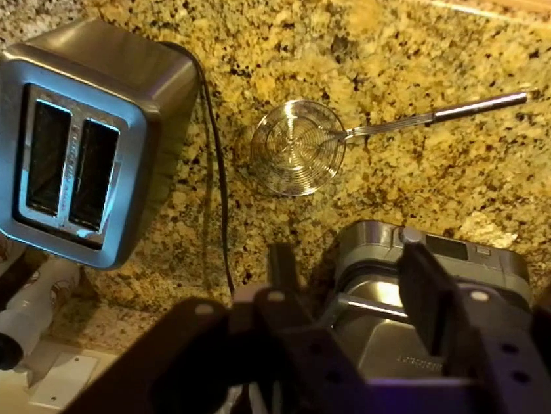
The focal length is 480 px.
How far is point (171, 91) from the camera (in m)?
0.586
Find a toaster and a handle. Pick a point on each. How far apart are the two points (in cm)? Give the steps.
Toaster: at (94, 87), depth ≈ 51.5 cm
Handle: at (497, 102), depth ≈ 65.6 cm
Difference across the image ≈ 50.0 cm
Depth difference = 65.6 − 51.5 = 14.1 cm
Straight-line distance = √(difference across the image² + depth difference²) = √(50.0² + 14.1²) = 52.0 cm
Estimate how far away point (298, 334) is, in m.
0.103
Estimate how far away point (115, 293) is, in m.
0.946
